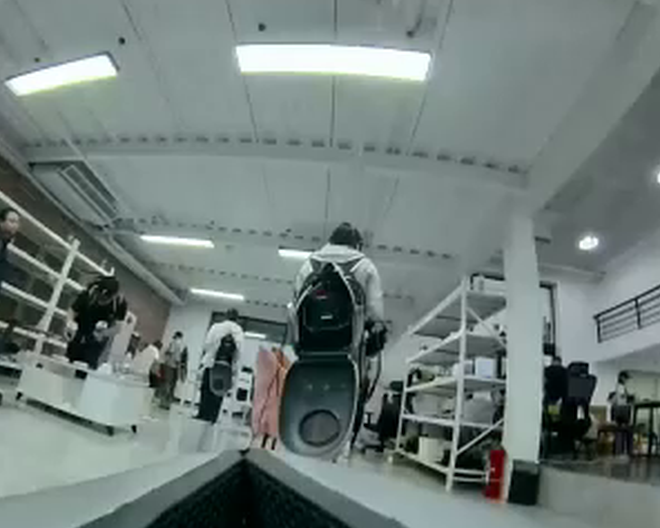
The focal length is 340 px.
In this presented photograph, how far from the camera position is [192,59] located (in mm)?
2360

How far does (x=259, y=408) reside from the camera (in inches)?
78.35

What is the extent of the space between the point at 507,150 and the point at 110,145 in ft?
13.473

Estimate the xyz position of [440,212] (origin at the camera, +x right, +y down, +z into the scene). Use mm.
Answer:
(1323, -610, 4083)

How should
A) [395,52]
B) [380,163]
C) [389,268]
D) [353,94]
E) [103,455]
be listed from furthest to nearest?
[389,268] > [380,163] > [353,94] > [395,52] > [103,455]

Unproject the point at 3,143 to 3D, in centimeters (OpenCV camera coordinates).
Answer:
(-379.6, -157.4, 274.4)

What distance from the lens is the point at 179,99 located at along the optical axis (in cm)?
274.2

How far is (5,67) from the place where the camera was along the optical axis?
2106mm

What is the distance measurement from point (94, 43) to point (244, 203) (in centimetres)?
258.3

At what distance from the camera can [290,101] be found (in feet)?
9.094

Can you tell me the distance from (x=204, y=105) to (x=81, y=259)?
289.4cm

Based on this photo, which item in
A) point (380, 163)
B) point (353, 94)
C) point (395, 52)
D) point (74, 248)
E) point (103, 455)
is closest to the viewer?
point (103, 455)

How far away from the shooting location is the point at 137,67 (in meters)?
2.390

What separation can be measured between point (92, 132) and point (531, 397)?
16.907 ft

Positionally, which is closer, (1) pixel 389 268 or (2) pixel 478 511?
(2) pixel 478 511

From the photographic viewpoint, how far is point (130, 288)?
16.190 ft

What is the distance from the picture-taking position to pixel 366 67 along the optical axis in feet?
6.465

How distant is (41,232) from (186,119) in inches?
93.49

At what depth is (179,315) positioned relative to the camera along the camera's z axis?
527.9 cm

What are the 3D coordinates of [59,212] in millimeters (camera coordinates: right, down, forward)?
(-3900, -835, 3893)

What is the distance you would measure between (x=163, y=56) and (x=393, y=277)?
4.345 metres

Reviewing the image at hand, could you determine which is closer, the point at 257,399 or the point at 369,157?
the point at 257,399
